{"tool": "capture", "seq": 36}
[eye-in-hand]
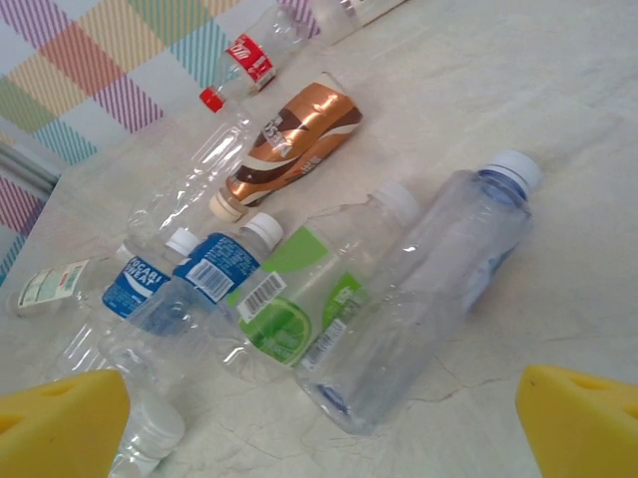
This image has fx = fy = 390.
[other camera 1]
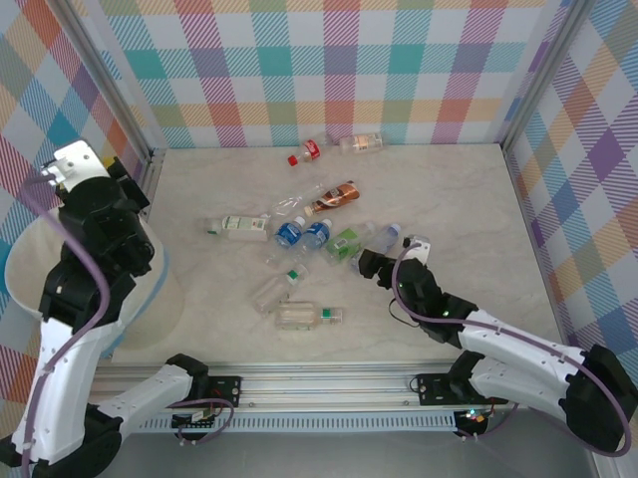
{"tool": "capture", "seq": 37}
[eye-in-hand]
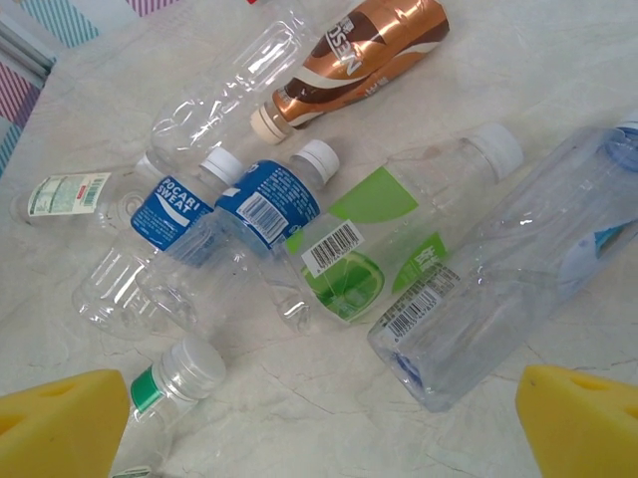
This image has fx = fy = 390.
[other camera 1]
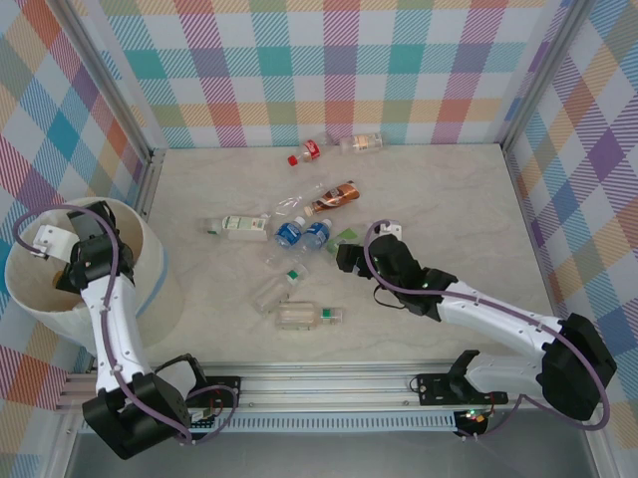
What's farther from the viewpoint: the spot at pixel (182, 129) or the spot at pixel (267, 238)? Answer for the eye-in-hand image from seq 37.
The spot at pixel (182, 129), by depth.

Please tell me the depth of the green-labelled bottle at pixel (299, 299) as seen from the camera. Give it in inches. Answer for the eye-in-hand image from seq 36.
Roughly 9.3 inches from the viewpoint.

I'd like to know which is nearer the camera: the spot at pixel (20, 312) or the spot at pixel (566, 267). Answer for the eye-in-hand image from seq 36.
The nearer one is the spot at pixel (566, 267).

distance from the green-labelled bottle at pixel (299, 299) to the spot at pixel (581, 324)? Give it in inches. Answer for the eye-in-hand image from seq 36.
Around 6.0 inches.

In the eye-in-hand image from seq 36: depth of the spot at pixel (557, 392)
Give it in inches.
Roughly 3.1 inches from the viewpoint.

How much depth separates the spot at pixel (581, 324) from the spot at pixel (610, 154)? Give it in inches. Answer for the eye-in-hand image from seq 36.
That's about 1.5 inches.

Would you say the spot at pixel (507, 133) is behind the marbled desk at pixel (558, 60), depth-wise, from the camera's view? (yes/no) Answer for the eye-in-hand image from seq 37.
No.

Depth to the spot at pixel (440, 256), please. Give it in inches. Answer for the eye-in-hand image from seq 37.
Close to 8.9 inches.

